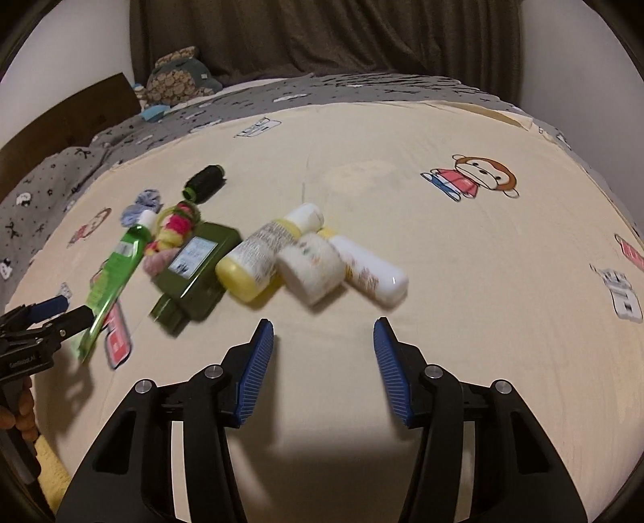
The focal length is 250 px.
<question>From the camera's point of view, is the spot at <234, 402> or the spot at <281, 228> farther away?</question>
<answer>the spot at <281, 228></answer>
<question>Along the viewing direction, how far away is the spot at <309, 413>?</question>
<answer>around 3.9 inches</answer>
<question>What depth would a depth sensor at the camera report for the spot at <512, 264>?</question>
<answer>around 5.3 inches</answer>
<question>Need depth of the spot at <410, 79> from the camera.</question>
<answer>around 27.4 inches</answer>
